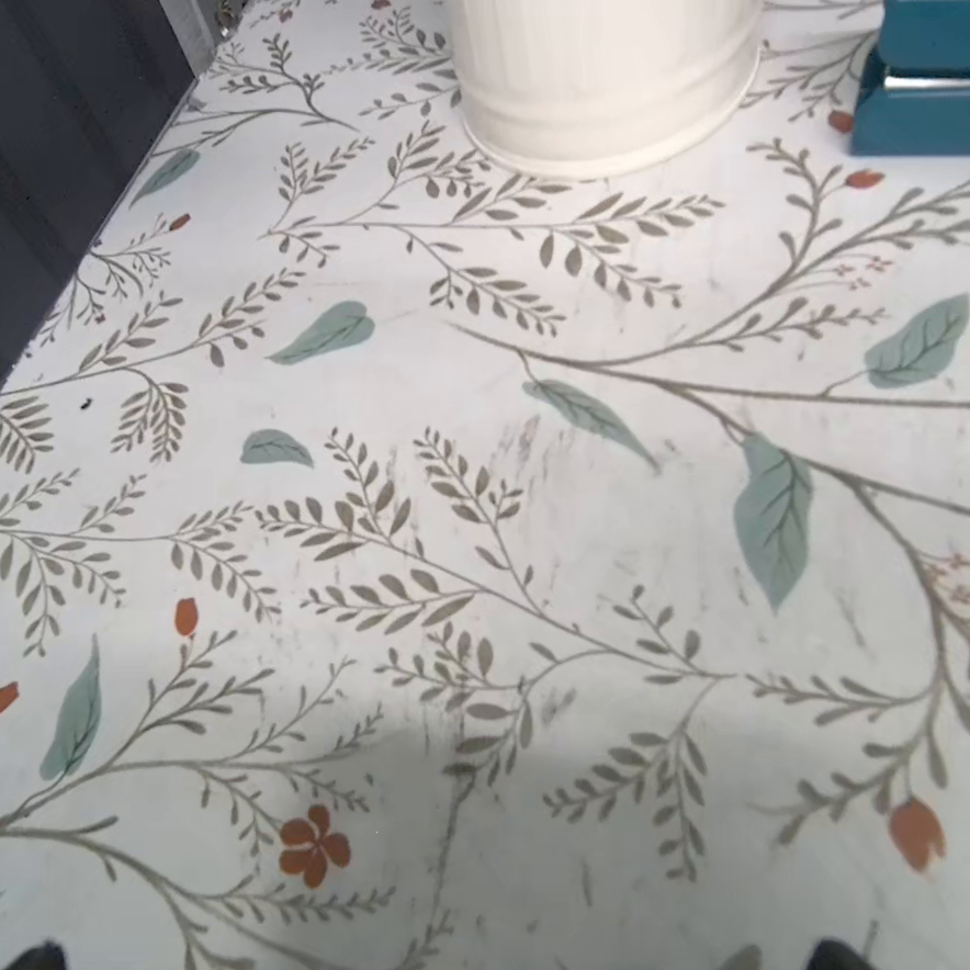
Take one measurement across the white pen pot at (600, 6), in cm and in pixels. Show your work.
True span: about 8.4 cm
Edge pixels: (452, 42), (757, 42)
Apparent span = 757 - 452 = 305 px
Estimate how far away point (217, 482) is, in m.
0.201
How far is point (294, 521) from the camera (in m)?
0.188
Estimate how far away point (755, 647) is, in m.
0.145
